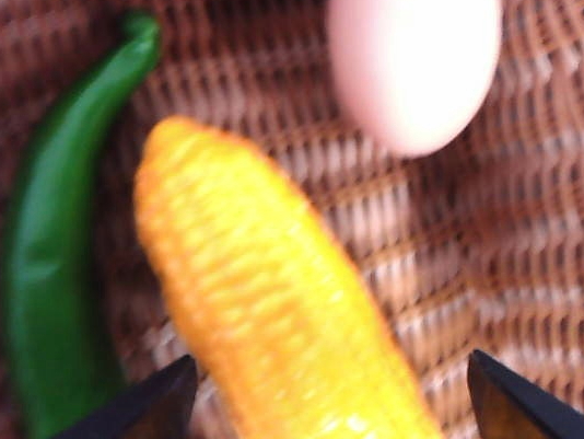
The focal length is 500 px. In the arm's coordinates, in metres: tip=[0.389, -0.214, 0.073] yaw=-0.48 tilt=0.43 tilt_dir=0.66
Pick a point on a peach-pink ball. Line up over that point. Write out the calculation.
Peach-pink ball: pixel (413, 60)
Going straight down, the gripper lands at: (338, 366)
Error right in the picture ~ 0.019 m
Error up in the picture ~ 0.074 m
Picture right, in the arm's axes = (cos(yaw), sin(yaw)) = (cos(-0.48), sin(-0.48)) = (0.887, -0.462)
Picture up, in the arm's axes = (-sin(yaw), cos(yaw)) = (0.462, 0.887)
Move = error right * picture right + error up * picture up = 0.019 * (0.887, -0.462) + 0.074 * (0.462, 0.887) = (0.051, 0.057) m
New position = tip + move = (0.389, -0.214) + (0.051, 0.057) = (0.440, -0.157) m
Length of the move = sqrt(0.051**2 + 0.057**2) = 0.076 m
Already lined up (within 0.02 m)? 0.076 >= 0.02, so no
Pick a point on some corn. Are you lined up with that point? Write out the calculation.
Corn: pixel (294, 346)
Going straight down, the gripper lands at: (338, 366)
Error right in the picture ~ -0.011 m
Error up in the picture ~ 0.007 m
Picture right, in the arm's axes = (cos(yaw), sin(yaw)) = (cos(-0.48), sin(-0.48)) = (0.887, -0.462)
Picture up, in the arm's axes = (-sin(yaw), cos(yaw)) = (0.462, 0.887)
Move = error right * picture right + error up * picture up = -0.011 * (0.887, -0.462) + 0.007 * (0.462, 0.887) = (-0.007, 0.011) m
New position = tip + move = (0.389, -0.214) + (-0.007, 0.011) = (0.382, -0.203) m
Length of the move = sqrt((-0.007)**2 + 0.011**2) = 0.013 m
Lined up (within 0.02 m)? 0.013 < 0.02, so yes
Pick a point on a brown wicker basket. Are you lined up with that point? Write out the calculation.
Brown wicker basket: pixel (545, 268)
Going straight down, the gripper lands at: (338, 366)
Error right in the picture ~ 0.064 m
Error up in the picture ~ 0.023 m
Picture right, in the arm's axes = (cos(yaw), sin(yaw)) = (cos(-0.48), sin(-0.48)) = (0.887, -0.462)
Picture up, in the arm's axes = (-sin(yaw), cos(yaw)) = (0.462, 0.887)
Move = error right * picture right + error up * picture up = 0.064 * (0.887, -0.462) + 0.023 * (0.462, 0.887) = (0.067, -0.009) m
New position = tip + move = (0.389, -0.214) + (0.067, -0.009) = (0.456, -0.223) m
Length of the move = sqrt(0.067**2 + (-0.009)**2) = 0.068 m
Lined up (within 0.02 m)? 0.068 >= 0.02, so no
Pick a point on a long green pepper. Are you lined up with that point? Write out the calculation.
Long green pepper: pixel (53, 258)
Going straight down, the gripper lands at: (338, 366)
Error right in the picture ~ -0.066 m
Error up in the picture ~ 0.028 m
Picture right, in the arm's axes = (cos(yaw), sin(yaw)) = (cos(-0.48), sin(-0.48)) = (0.887, -0.462)
Picture up, in the arm's axes = (-sin(yaw), cos(yaw)) = (0.462, 0.887)
Move = error right * picture right + error up * picture up = -0.066 * (0.887, -0.462) + 0.028 * (0.462, 0.887) = (-0.046, 0.055) m
New position = tip + move = (0.389, -0.214) + (-0.046, 0.055) = (0.343, -0.159) m
Length of the move = sqrt((-0.046)**2 + 0.055**2) = 0.072 m
Lined up (within 0.02 m)? 0.072 >= 0.02, so no
